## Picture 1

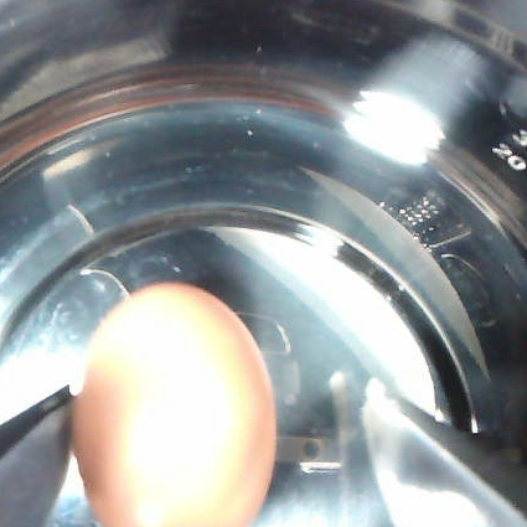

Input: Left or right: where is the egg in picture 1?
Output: left
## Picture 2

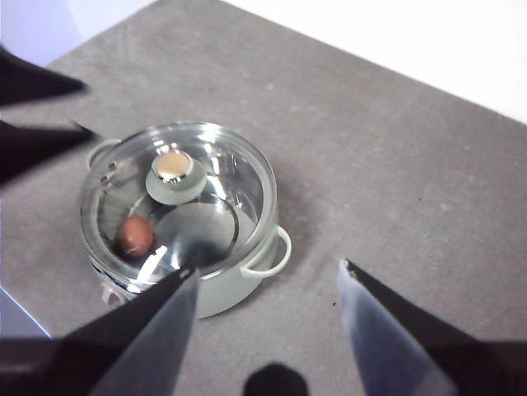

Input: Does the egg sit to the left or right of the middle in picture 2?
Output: left
